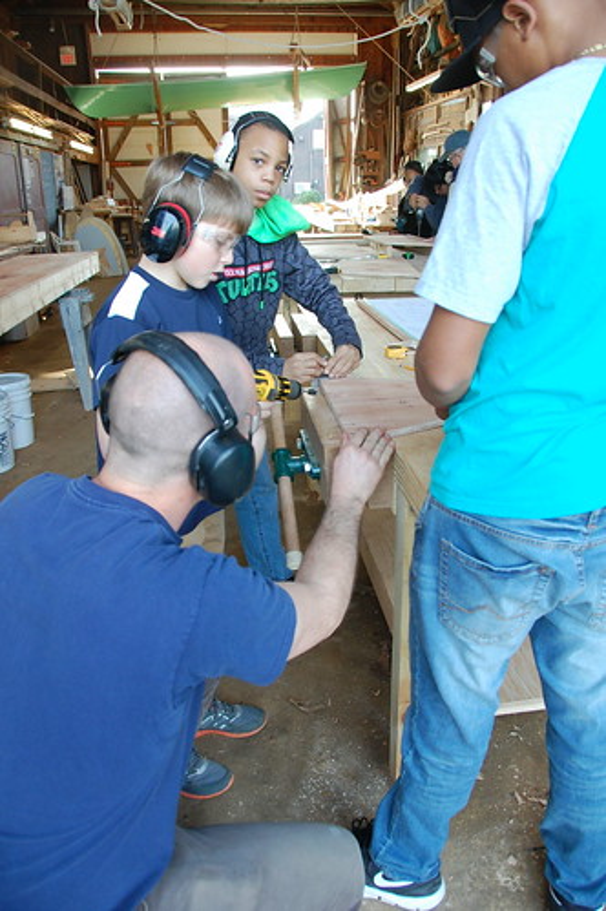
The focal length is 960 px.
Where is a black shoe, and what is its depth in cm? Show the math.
Position in the image: (232, 720)
Opposite edges: (199, 723), (265, 718)
Size in pixels = sqrt((265 - 199)^2 + (723 - 718)^2) = 66 px
Actual size ≈ 17.3 cm
Distance = focal length * actual size / size in pixels = 960 * 17.3 / 66 = 251.6 cm
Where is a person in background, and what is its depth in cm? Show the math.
Position in the image: (174, 305)
Opposite edges: (168, 157), (207, 798)
Size in pixels = sqrt((207 - 168)^2 + (798 - 157)^2) = 642 px
Actual size ≈ 138.9 cm
Distance = focal length * actual size / size in pixels = 960 * 138.9 / 642 = 207.7 cm
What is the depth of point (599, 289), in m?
1.417
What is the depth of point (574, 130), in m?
1.364
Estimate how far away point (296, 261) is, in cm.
263.6
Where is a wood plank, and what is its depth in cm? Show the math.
Position in the image: (378, 404)
Opposite edges: (323, 393), (440, 420)
Size in pixels = sqrt((440 - 323)^2 + (420 - 393)^2) = 120 px
Actual size ≈ 26.6 cm
Distance = focal length * actual size / size in pixels = 960 * 26.6 / 120 = 212.8 cm
